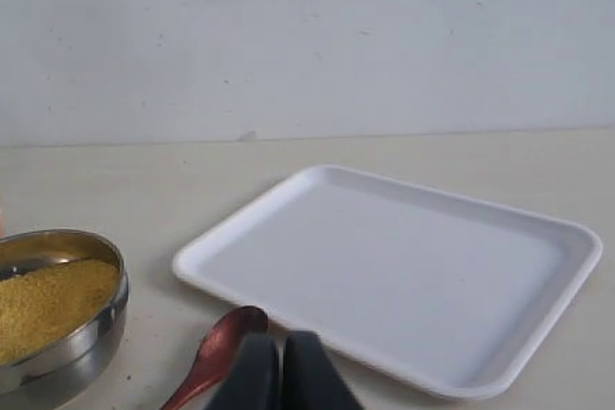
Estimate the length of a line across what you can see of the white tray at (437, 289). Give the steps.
Actual size ≈ 26.0 cm
Edges: (204, 234), (553, 321)
Apparent size = √((553 − 204)² + (321 − 234)²) = 360 px
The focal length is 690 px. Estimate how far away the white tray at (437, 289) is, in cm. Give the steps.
Distance = focal length × actual size ÷ apparent size = 690 × 26.0 ÷ 360 = 49.8 cm
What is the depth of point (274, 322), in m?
0.441
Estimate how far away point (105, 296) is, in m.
0.404
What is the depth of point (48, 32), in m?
0.705
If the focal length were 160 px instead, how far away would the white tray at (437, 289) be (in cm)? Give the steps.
Distance = focal length × actual size ÷ apparent size = 160 × 26.0 ÷ 360 = 11.6 cm
